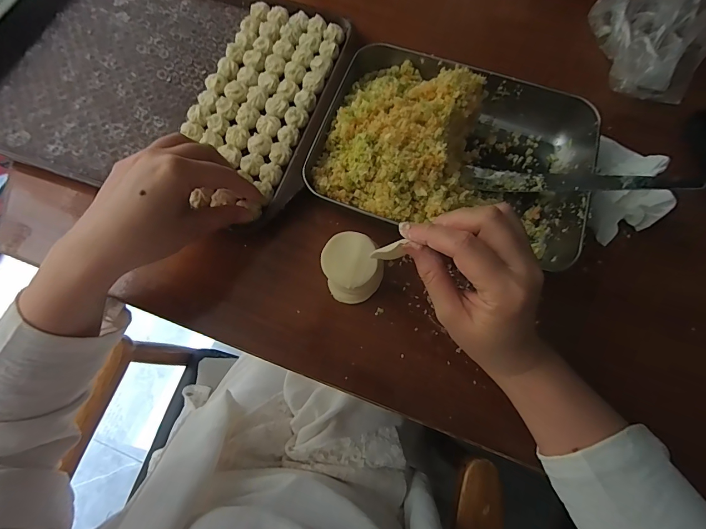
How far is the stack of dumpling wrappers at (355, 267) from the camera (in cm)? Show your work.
Edge pixels: (351, 231), (351, 304)
Real size ≈ 6.6 cm
Size in pixels = 304 − 231 = 73 px
Focal length ≈ 350 px
Distance = focal length × real size ÷ size in pixels = 350 × 6.6 ÷ 73 = 31.6 cm
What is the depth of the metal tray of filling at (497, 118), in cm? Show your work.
Edge pixels: (324, 114), (591, 197)
Real size ≈ 27.0 cm
Size in pixels = √((591 − 324)² + (197 − 114)²) = 280 px
Distance = focal length × real size ÷ size in pixels = 350 × 27.0 ÷ 280 = 33.8 cm
